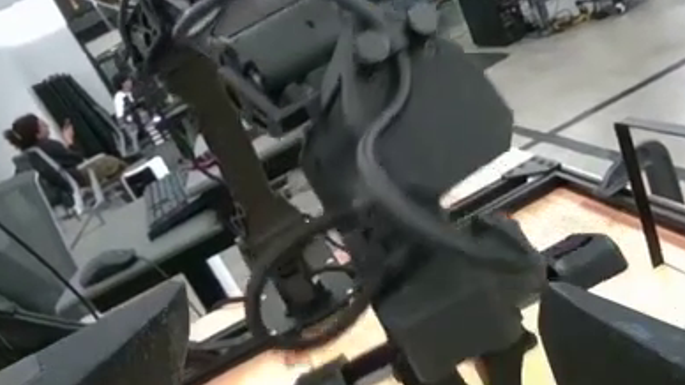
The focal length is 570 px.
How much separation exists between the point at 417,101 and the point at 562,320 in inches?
5.57

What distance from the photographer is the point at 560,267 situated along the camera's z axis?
278 millimetres

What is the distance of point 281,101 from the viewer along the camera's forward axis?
11.40 inches

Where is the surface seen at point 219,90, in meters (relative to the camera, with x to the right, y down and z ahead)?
(-0.126, -0.103, 0.582)

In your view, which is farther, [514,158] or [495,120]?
[514,158]

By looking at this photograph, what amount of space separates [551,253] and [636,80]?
3290mm

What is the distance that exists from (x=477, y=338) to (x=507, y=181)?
0.585 m

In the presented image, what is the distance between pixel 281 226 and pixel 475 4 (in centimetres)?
470.7

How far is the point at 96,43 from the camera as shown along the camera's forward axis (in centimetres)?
473.7

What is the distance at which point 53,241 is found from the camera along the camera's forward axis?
1.603 meters

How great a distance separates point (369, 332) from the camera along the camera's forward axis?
652mm

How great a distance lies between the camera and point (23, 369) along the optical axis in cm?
6.7

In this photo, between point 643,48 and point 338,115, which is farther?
point 643,48

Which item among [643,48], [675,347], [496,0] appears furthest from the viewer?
[496,0]

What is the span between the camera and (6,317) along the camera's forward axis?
0.634m

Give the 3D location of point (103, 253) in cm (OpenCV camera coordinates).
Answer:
(-48.1, 12.3, 112.7)

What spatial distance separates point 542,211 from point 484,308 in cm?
52.1

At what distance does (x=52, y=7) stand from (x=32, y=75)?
1.871ft

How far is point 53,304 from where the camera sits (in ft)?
5.577

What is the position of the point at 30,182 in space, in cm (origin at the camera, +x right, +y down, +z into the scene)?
(-91.3, -2.8, 163.3)

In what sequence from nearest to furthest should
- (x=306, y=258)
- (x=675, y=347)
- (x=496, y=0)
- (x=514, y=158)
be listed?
(x=675, y=347), (x=306, y=258), (x=514, y=158), (x=496, y=0)

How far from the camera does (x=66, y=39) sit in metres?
4.644

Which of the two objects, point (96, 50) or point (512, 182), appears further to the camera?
point (96, 50)
